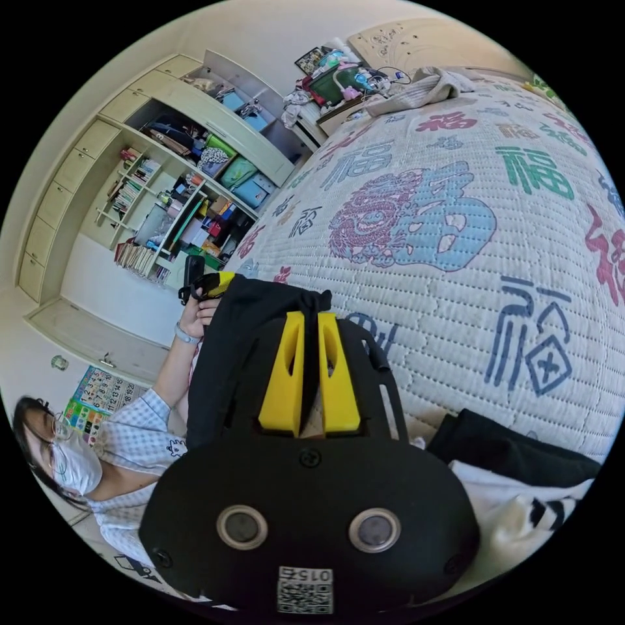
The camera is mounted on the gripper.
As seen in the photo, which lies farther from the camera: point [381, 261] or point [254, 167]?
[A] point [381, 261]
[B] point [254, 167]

[B]

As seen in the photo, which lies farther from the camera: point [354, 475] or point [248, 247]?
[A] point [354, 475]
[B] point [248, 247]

[B]

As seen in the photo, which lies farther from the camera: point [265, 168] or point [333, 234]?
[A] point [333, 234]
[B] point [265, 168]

[B]

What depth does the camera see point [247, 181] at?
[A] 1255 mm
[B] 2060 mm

[B]

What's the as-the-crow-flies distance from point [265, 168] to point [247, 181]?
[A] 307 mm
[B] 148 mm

[A]

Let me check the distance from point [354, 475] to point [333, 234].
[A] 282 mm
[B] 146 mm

[A]

